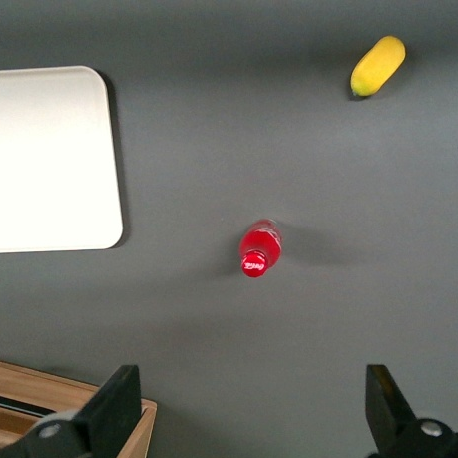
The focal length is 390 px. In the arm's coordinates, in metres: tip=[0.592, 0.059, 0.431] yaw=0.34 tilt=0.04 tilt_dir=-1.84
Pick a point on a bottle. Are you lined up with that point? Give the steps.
Bottle: pixel (260, 246)
Going straight down, the gripper lands at: (273, 239)
Error right in the image ≈ -0.012 m
Error up in the image ≈ -0.002 m
Image right, in the arm's axes = (cos(yaw), sin(yaw)) = (cos(0.34), sin(0.34)) = (0.943, 0.333)
Image up, in the arm's axes = (-sin(yaw), cos(yaw)) = (-0.333, 0.943)
Move = error right × image right + error up × image up = -0.012 × (0.943, 0.333) + (-0.002) × (-0.333, 0.943) = (-0.011, -0.006) m
New position = tip + move = (0.592, 0.059) + (-0.011, -0.006) = (0.581, 0.053) m
Distance to move = √((-0.011)² + (-0.006)²) = 0.013 m
Lined up (within 0.02 m)? 0.013 < 0.02, so yes
